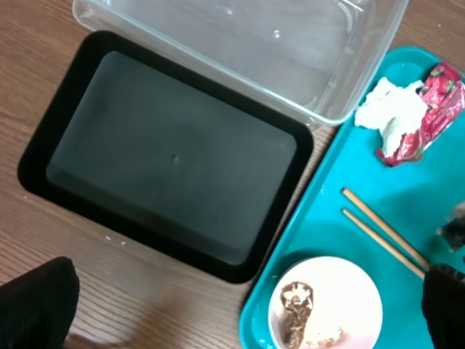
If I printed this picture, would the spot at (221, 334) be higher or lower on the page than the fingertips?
The spot at (221, 334) is lower in the picture.
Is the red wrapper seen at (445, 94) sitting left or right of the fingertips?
For the red wrapper seen at (445, 94), it's right.
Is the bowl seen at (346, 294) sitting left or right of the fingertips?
For the bowl seen at (346, 294), it's right.
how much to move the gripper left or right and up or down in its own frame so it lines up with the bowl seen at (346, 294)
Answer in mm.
You'd move 105 mm right and 247 mm down.
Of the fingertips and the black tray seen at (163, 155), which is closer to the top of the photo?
The black tray seen at (163, 155) is nearer the top of the photo than the fingertips.
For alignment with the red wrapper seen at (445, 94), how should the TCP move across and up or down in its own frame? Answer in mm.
Shift 226 mm right and 54 mm down.
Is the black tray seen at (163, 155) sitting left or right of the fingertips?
For the black tray seen at (163, 155), it's left.
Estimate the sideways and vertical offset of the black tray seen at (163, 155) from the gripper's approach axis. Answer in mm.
Go 101 mm left and 114 mm down.
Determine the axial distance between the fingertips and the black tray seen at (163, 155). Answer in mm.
Still 297 mm.
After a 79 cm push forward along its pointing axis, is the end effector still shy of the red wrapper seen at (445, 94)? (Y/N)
N
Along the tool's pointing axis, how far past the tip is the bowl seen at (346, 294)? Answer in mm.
218 mm forward.
